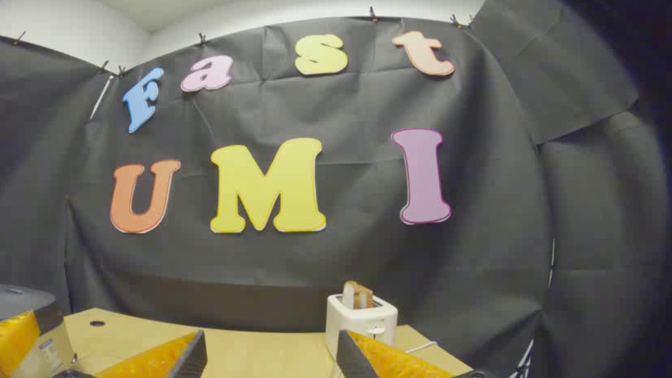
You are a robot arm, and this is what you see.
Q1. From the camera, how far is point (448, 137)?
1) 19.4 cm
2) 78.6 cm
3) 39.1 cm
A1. 2)

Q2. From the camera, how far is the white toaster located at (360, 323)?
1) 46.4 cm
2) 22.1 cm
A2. 1)

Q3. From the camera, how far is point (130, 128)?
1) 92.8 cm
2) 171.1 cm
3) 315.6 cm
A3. 1)

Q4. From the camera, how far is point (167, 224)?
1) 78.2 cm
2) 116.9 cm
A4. 1)

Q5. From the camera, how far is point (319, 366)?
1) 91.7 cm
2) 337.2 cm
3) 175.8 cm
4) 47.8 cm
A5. 4)

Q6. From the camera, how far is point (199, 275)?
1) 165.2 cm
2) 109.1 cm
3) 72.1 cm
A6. 3)

